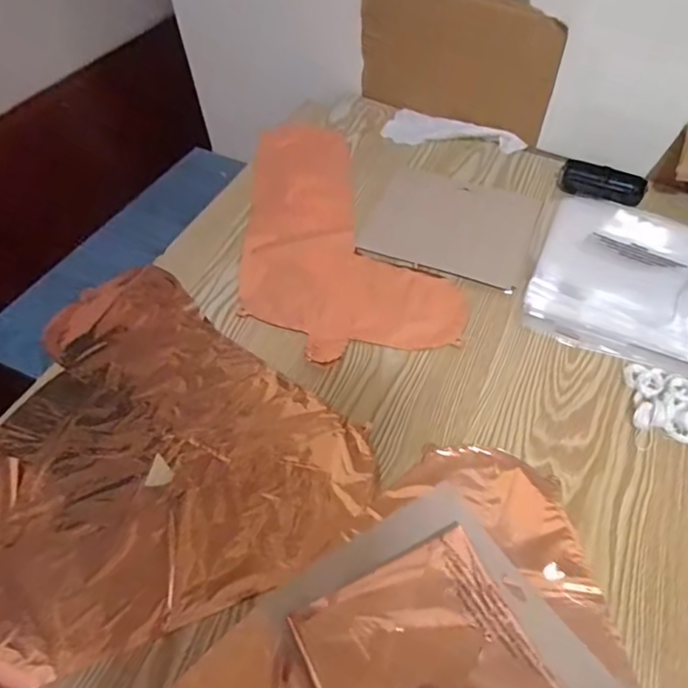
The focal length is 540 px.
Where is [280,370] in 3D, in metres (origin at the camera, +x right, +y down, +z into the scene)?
(-0.060, 0.028, 0.553)

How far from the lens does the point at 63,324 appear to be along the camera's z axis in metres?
0.596

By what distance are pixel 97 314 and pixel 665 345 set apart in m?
0.611

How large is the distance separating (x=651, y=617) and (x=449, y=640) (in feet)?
0.593

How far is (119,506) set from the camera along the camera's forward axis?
469 millimetres

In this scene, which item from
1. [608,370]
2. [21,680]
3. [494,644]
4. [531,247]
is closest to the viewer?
[494,644]

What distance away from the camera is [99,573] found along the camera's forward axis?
43.9 centimetres

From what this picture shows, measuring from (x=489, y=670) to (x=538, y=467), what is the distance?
7.69 inches

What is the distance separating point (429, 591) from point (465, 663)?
0.049 metres

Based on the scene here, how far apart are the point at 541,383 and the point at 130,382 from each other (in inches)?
16.01

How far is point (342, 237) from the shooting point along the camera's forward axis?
665mm

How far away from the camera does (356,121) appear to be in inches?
32.18

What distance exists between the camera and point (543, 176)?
73.5 centimetres

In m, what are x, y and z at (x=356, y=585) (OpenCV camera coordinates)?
(0.010, 0.166, 0.364)

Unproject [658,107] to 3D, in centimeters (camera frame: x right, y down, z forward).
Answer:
(43.3, -32.5, 70.2)

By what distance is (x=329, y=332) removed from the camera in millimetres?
576

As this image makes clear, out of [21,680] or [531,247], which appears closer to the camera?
[21,680]

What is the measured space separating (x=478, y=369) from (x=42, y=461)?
1.335ft

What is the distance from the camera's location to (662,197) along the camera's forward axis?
694 mm

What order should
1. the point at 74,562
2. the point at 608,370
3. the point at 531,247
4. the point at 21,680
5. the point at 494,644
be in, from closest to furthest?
the point at 494,644 → the point at 21,680 → the point at 74,562 → the point at 608,370 → the point at 531,247

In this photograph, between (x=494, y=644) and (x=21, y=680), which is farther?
(x=21, y=680)

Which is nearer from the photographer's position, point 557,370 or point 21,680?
point 21,680

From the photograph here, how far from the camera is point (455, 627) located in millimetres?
341
